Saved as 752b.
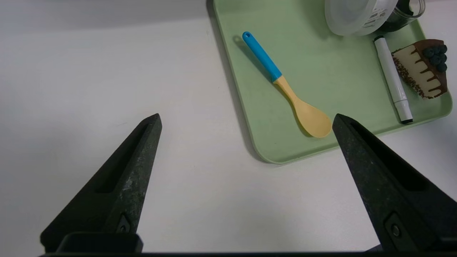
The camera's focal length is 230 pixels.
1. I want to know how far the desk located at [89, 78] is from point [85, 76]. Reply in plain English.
Close to 5 mm.
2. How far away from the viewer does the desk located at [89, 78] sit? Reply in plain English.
274 mm, roughly.
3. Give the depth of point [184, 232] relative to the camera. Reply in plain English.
Around 262 mm.
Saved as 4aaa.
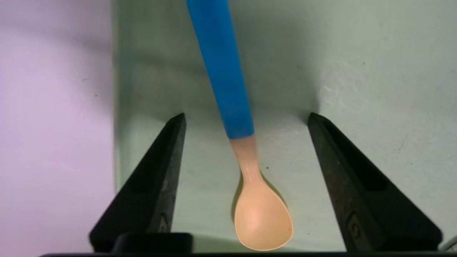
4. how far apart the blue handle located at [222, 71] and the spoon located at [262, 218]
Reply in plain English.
Close to 104 mm.
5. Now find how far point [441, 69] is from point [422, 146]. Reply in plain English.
approx 44 mm
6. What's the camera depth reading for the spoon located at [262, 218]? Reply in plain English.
Roughly 152 mm.
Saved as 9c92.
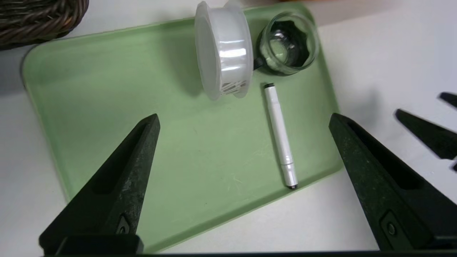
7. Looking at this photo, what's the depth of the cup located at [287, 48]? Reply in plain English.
Looks like 339 mm.
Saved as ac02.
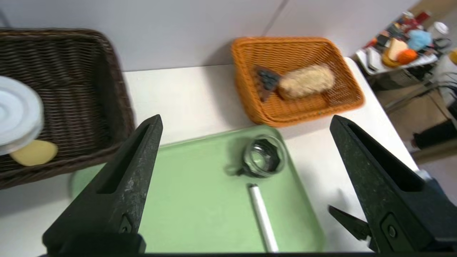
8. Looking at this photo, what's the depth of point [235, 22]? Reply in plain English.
414 mm or so.
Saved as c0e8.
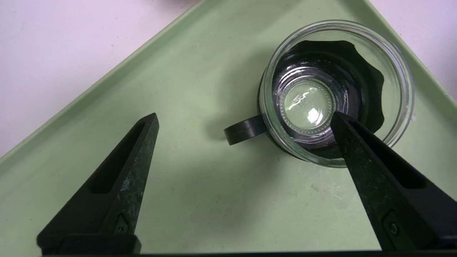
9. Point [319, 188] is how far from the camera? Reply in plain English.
The camera is 165 mm from point [319, 188].
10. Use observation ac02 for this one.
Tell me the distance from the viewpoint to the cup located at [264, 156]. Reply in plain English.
It's about 457 mm away.
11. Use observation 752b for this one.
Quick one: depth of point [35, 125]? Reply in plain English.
The depth is 249 mm.
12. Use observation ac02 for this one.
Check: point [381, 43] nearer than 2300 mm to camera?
Yes
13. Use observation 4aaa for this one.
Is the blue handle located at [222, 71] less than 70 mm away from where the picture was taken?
No
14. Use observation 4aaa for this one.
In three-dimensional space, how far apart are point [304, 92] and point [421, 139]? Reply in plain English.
Best guess: 71 mm.
